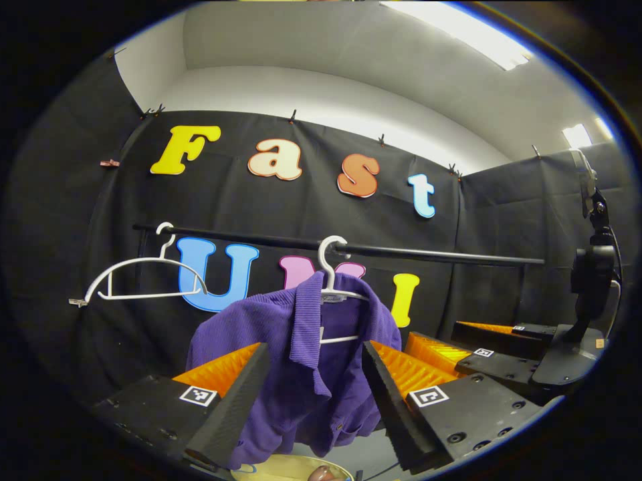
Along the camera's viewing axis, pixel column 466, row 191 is 106.0 cm out.
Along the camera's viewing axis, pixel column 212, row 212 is 76.0 cm out.
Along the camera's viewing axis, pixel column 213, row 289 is 72.3 cm out.
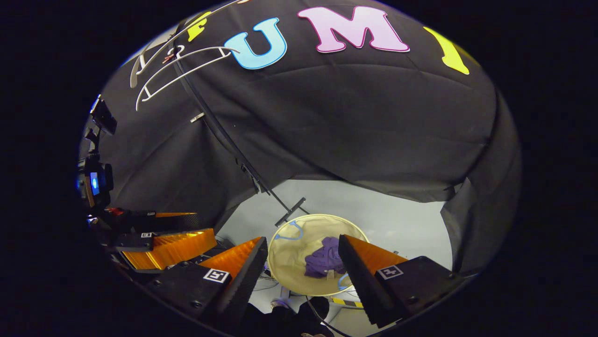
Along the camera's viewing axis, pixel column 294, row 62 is 43.0 cm out.
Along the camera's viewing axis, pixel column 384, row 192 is 88.5 cm out.
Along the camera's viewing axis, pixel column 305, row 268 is 53.4 cm out.
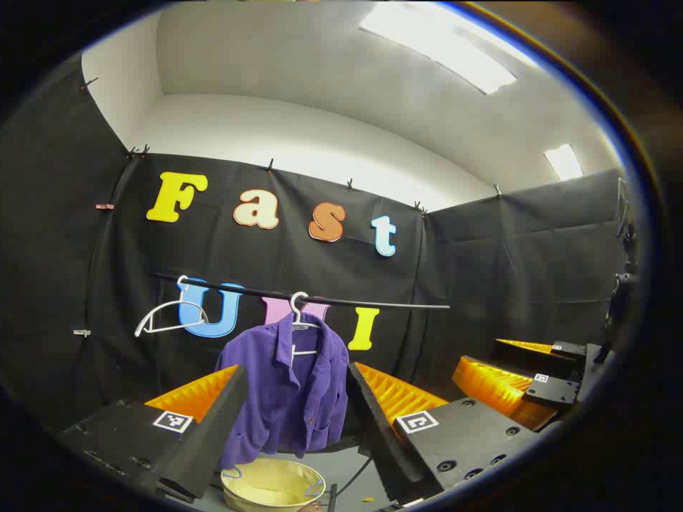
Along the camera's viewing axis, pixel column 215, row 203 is 99.6 cm out.
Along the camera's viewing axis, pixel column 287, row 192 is 118.8 cm out.
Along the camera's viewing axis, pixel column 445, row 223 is 133.7 cm out.
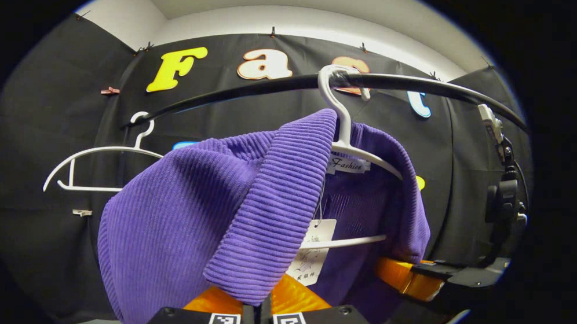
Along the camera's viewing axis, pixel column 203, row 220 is 10.1 cm out.
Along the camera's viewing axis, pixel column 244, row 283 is 6.6 cm out.
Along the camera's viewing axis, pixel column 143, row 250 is 8.3 cm out.
